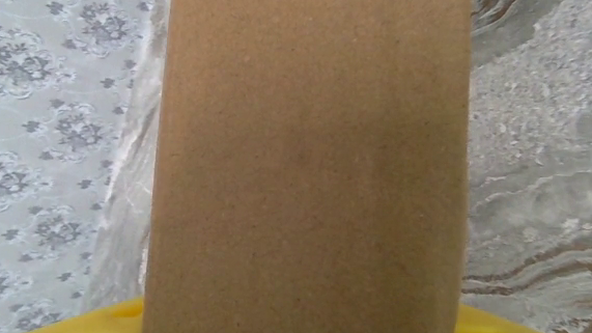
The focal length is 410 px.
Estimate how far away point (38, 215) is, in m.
0.430
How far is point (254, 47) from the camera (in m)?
0.061
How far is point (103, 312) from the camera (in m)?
0.077
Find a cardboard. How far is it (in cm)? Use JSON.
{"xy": [311, 190], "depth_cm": 5.9}
